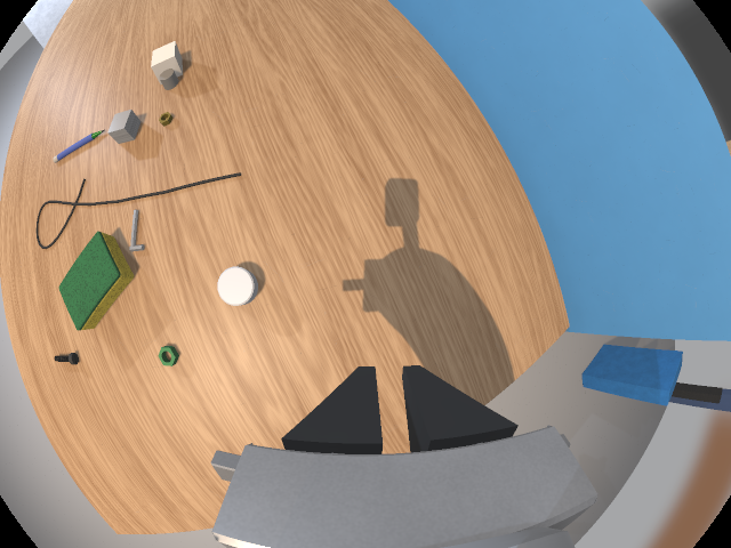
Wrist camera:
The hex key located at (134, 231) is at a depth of 0.211 m.
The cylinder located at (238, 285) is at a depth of 0.219 m.
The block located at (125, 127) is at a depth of 0.189 m.
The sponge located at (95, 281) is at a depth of 0.172 m.
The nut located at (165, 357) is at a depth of 0.212 m.
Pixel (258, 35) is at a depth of 0.264 m.
